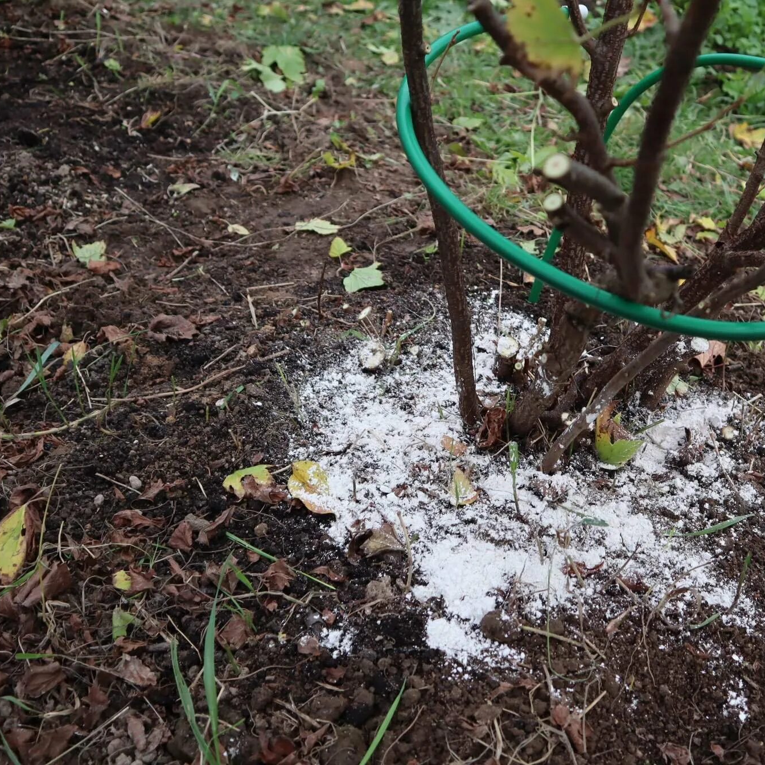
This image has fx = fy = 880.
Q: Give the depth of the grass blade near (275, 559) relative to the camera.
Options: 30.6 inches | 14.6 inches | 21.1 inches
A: 30.6 inches
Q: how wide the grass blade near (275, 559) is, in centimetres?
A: 0.4 centimetres
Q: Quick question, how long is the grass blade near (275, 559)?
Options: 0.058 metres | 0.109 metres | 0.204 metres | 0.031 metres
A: 0.109 metres
